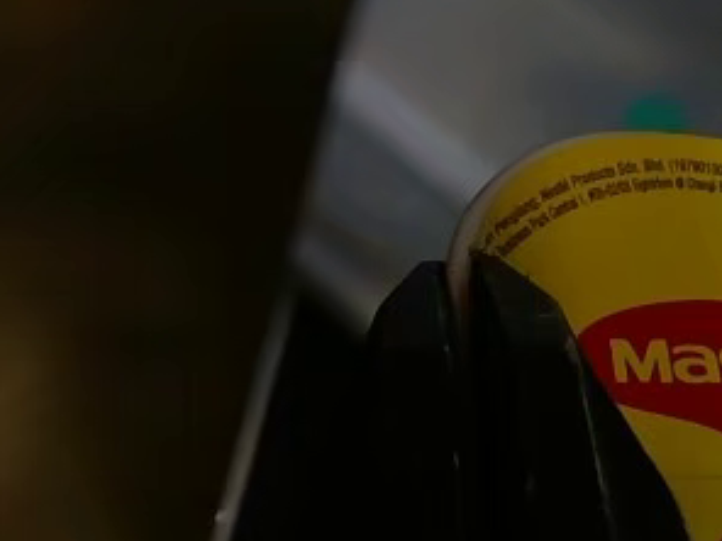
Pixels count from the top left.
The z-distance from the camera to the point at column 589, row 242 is 13.6 centimeters.
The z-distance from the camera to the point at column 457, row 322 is 9.9 centimeters.
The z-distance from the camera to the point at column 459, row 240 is 13.0 centimeters.
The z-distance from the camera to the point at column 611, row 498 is 7.5 centimeters.
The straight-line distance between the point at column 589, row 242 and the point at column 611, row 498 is 6.5 centimeters.
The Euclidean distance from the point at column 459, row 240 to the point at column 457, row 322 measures 3.2 centimeters.
